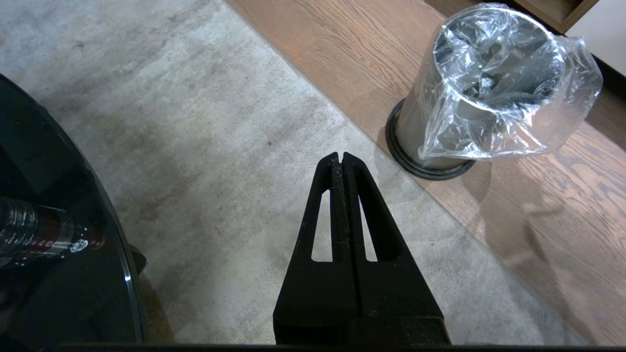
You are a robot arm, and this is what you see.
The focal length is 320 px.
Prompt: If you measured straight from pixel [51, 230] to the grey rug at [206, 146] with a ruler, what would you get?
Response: 17.5 inches

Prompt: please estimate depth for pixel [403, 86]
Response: 33.3 inches

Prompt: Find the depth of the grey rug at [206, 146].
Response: 31.6 inches

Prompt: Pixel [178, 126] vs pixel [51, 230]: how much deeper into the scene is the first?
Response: 17.1 inches

